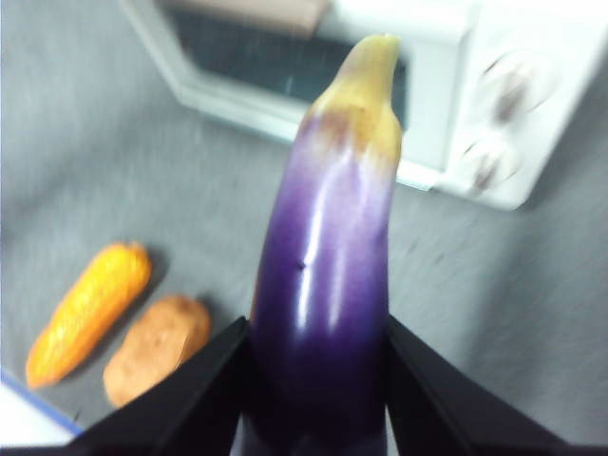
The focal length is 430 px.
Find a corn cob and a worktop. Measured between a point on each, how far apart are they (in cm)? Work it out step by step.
Corn cob: pixel (88, 312), depth ≈ 36.5 cm
Worktop: pixel (494, 313), depth ≈ 34.4 cm
Gap across the image ≈ 33.5 cm
Depth gap = 36.5 − 34.4 = 2.1 cm
Total distance = √(gap across the image² + depth gap²) = √(33.5² + 2.1²) = 33.6 cm
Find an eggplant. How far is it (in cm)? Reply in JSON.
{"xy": [329, 285], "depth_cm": 9.2}
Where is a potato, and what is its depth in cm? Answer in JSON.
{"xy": [157, 348], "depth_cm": 32.5}
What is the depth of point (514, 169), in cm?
30.7
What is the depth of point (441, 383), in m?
0.083
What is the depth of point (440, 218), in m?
0.388
